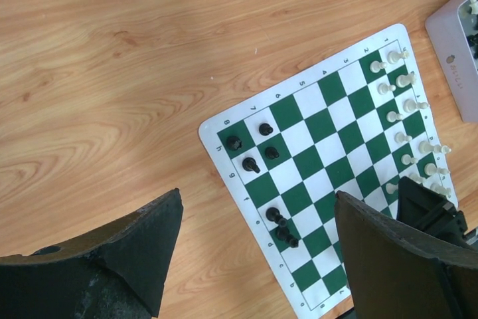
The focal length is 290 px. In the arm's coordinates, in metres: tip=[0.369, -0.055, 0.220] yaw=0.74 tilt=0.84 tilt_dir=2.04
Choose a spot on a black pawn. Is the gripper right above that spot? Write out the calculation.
Black pawn: pixel (248, 163)
Going straight down, the gripper lands at: (208, 161)
Gap right in the image ≈ 0.047 m
Gap up in the image ≈ -0.001 m
Image right, in the arm's axes = (cos(yaw), sin(yaw)) = (cos(0.74), sin(0.74)) = (0.738, 0.674)
Image up, in the arm's axes = (-sin(yaw), cos(yaw)) = (-0.674, 0.738)
Move = gap right × image right + gap up × image up = 0.047 × (0.738, 0.674) + (-0.001) × (-0.674, 0.738) = (0.035, 0.031) m
Target = tip + move = (0.369, -0.055) + (0.035, 0.031) = (0.404, -0.024) m
Length of the move = √(0.035² + 0.031²) = 0.047 m
Lined up (within 0.02 m)? 0.047 ≥ 0.02, so no
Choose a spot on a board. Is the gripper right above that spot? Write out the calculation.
Board: pixel (324, 109)
Going straight down, the gripper lands at: (208, 161)
Gap right in the image ≈ 0.155 m
Gap up in the image ≈ 0.069 m
Image right, in the arm's axes = (cos(yaw), sin(yaw)) = (cos(0.74), sin(0.74)) = (0.738, 0.674)
Image up, in the arm's axes = (-sin(yaw), cos(yaw)) = (-0.674, 0.738)
Move = gap right × image right + gap up × image up = 0.155 × (0.738, 0.674) + 0.069 × (-0.674, 0.738) = (0.068, 0.155) m
Target = tip + move = (0.369, -0.055) + (0.068, 0.155) = (0.437, 0.100) m
Length of the move = √(0.068² + 0.155²) = 0.169 m
Lined up (within 0.02 m)? 0.169 ≥ 0.02, so no
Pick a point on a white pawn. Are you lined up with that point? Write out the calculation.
White pawn: pixel (378, 66)
Going straight down, the gripper lands at: (208, 161)
Gap right in the image ≈ 0.235 m
Gap up in the image ≈ 0.133 m
Image right, in the arm's axes = (cos(yaw), sin(yaw)) = (cos(0.74), sin(0.74)) = (0.738, 0.674)
Image up, in the arm's axes = (-sin(yaw), cos(yaw)) = (-0.674, 0.738)
Move = gap right × image right + gap up × image up = 0.235 × (0.738, 0.674) + 0.133 × (-0.674, 0.738) = (0.084, 0.257) m
Target = tip + move = (0.369, -0.055) + (0.084, 0.257) = (0.453, 0.202) m
Length of the move = √(0.084² + 0.257²) = 0.270 m
Lined up (within 0.02 m)? 0.270 ≥ 0.02, so no
